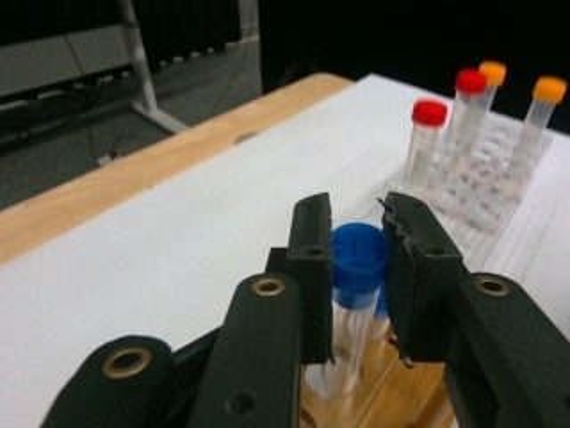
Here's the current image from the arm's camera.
nearest pick (pixel [18, 141], pixel [105, 102]) ... pixel [18, 141]
camera-nearest of pixel [234, 66] and pixel [81, 345] ... pixel [81, 345]
pixel [89, 395] depth (from camera) ... 0.05 m
pixel [458, 355] range from camera ... 0.07 m
